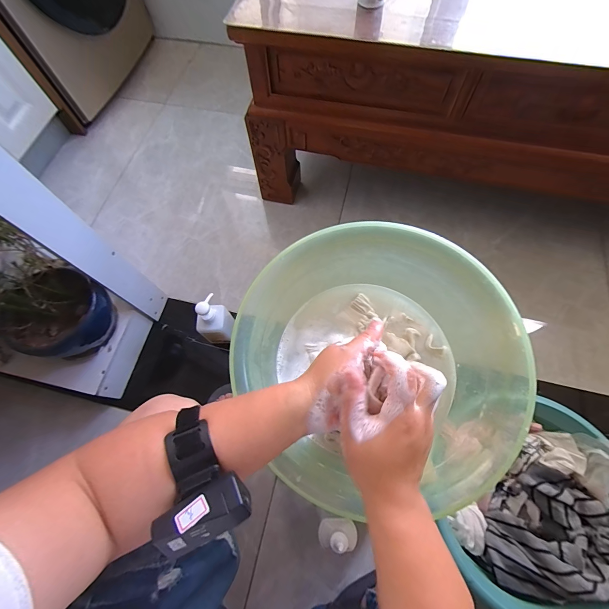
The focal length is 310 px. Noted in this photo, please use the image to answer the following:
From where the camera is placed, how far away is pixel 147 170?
3.505ft

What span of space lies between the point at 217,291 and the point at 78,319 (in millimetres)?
345

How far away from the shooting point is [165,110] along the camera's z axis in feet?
3.881

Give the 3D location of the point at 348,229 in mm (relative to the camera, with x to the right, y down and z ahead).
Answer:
(64, -109, 443)

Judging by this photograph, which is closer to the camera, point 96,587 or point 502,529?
point 96,587

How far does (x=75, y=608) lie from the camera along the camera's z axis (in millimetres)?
269

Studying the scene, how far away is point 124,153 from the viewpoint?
1.084 meters

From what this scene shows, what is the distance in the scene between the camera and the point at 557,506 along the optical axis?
0.594m

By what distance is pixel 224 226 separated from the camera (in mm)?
993

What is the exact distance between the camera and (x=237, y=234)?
97.2 cm

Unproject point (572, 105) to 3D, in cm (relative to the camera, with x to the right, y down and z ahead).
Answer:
(52.0, -38.6, 59.3)

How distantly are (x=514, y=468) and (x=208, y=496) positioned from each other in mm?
698

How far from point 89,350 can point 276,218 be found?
0.640 m

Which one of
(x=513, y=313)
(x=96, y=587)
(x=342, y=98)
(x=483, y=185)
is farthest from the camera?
(x=483, y=185)

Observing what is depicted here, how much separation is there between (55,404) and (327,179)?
111.3 cm

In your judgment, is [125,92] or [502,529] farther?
[125,92]

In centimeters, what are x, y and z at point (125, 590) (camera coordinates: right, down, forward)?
(-16.7, 26.6, 28.5)

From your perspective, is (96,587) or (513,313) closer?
(96,587)

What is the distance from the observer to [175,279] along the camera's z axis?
924 mm

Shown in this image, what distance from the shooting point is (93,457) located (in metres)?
0.245

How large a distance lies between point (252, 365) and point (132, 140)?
3.679 feet

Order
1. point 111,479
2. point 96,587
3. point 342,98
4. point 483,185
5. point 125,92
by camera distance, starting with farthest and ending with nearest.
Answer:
point 125,92
point 483,185
point 342,98
point 96,587
point 111,479

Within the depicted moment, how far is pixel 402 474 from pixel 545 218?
1117mm
